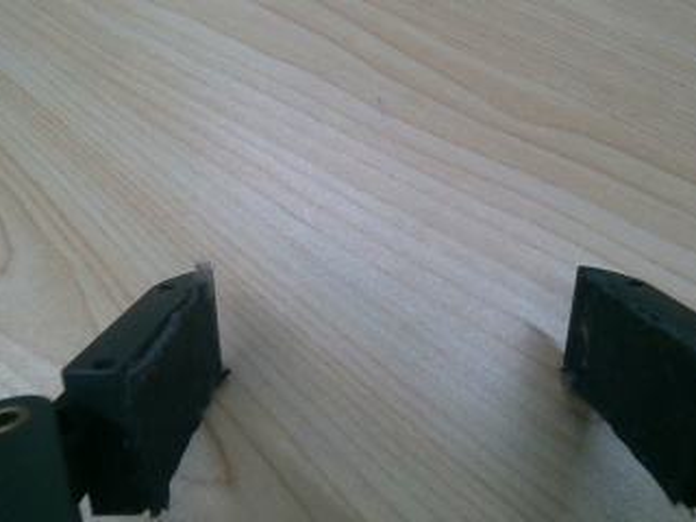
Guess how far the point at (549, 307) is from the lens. around 11.4 centimetres
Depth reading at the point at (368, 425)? around 10.1 centimetres
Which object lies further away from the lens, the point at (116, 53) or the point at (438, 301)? the point at (116, 53)
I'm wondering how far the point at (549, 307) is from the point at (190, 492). around 9.1 centimetres
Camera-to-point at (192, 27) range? around 16.5 centimetres
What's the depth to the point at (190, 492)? around 9.6 centimetres
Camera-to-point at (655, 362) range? around 6.9 centimetres
